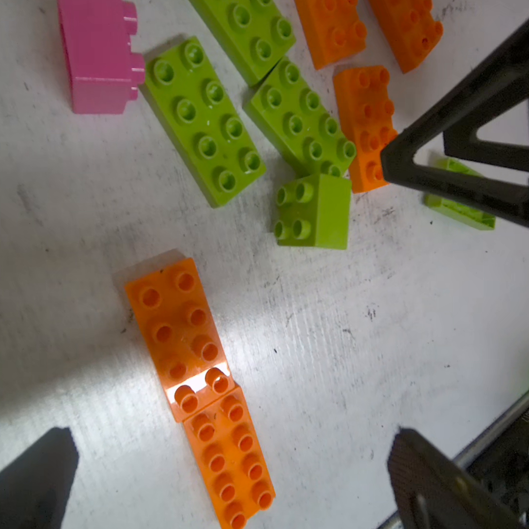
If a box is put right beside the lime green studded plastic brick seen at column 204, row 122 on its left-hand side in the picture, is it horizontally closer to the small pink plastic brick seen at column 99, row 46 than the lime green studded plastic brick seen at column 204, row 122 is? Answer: yes
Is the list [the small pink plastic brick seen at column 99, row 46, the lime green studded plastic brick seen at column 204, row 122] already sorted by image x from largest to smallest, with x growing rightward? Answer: no
